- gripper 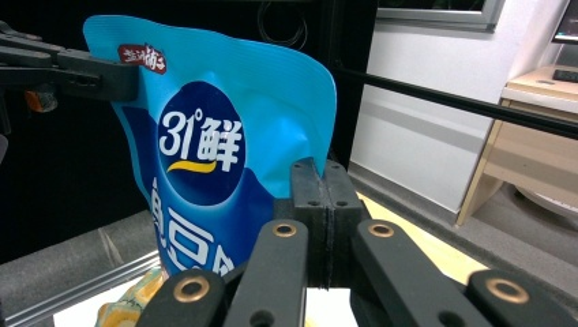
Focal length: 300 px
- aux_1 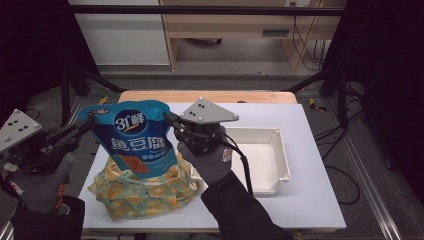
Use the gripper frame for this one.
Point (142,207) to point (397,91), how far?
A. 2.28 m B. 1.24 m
B
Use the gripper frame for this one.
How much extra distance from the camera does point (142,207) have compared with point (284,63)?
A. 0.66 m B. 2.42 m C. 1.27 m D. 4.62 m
C
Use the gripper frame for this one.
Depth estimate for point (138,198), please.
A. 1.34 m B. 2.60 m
A
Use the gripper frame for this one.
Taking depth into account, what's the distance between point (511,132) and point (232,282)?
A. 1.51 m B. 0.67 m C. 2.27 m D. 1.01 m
A
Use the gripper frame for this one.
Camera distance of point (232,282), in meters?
0.06 m
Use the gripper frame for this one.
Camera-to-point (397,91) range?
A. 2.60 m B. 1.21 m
B
